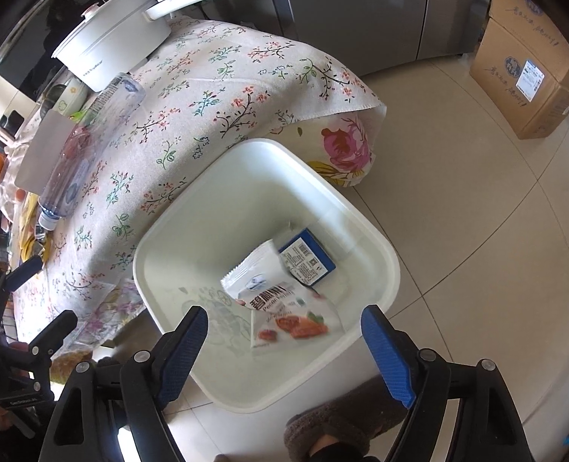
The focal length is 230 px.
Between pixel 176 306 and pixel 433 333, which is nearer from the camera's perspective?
pixel 176 306

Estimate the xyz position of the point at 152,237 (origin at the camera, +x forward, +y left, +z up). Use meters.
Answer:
(0.234, 0.150, -0.005)

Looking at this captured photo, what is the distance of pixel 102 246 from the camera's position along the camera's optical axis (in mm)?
192

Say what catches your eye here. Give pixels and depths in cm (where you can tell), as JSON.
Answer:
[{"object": "white bin", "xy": [377, 253], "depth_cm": 19.0}, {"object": "blue biscuit box", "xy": [310, 260], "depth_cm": 42.0}, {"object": "pecan packet", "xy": [284, 306]}]

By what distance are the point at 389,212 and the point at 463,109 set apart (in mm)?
466

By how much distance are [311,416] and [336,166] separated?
0.445 m

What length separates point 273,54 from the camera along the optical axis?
0.211 metres

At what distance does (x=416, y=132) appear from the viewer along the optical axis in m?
0.480

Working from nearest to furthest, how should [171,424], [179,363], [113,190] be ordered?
1. [179,363]
2. [113,190]
3. [171,424]

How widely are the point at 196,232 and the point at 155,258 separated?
0.213 feet

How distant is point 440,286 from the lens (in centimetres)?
38.9

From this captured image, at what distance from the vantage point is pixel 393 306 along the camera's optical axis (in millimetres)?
400

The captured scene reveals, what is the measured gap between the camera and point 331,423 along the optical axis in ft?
0.956

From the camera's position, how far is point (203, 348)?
22.5 centimetres

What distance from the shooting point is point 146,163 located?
0.650ft

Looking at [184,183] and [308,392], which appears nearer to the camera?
[184,183]

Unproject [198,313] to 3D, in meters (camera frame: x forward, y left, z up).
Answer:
(0.099, 0.041, -0.038)

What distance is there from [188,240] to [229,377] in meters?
0.178
